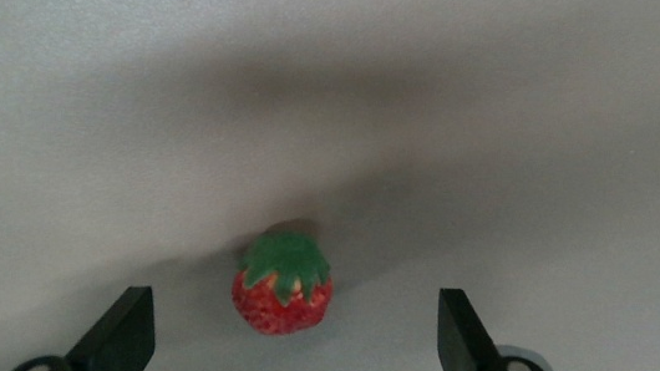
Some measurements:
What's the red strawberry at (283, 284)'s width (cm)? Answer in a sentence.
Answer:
The span of the red strawberry at (283, 284) from edge to edge is 3.1 cm.
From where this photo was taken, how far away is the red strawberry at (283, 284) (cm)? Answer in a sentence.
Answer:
The camera sees the red strawberry at (283, 284) at a depth of 14.3 cm.
